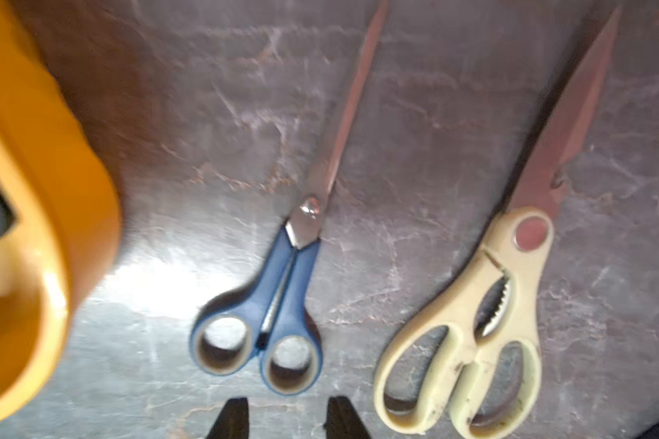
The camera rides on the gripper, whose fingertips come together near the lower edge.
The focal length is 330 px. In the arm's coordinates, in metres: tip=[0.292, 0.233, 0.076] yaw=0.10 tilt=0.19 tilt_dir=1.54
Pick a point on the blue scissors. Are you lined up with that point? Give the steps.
Blue scissors: pixel (290, 261)
Going straight down, the gripper lands at: (281, 311)
Gap right in the picture ≈ 0.004 m
Gap up in the picture ≈ 0.023 m
Picture right, in the arm's axes = (cos(yaw), sin(yaw)) = (cos(0.10), sin(0.10)) = (0.995, 0.100)
Picture up, in the arm's axes = (-sin(yaw), cos(yaw)) = (-0.100, 0.995)
Move = gap right × picture right + gap up × picture up = 0.004 × (0.995, 0.100) + 0.023 × (-0.100, 0.995) = (0.002, 0.023) m
New position = tip + move = (0.292, 0.233) + (0.002, 0.023) = (0.294, 0.256) m
Length of the move = √(0.002² + 0.023²) = 0.023 m
Lined up (within 0.02 m)? 0.023 ≥ 0.02, so no
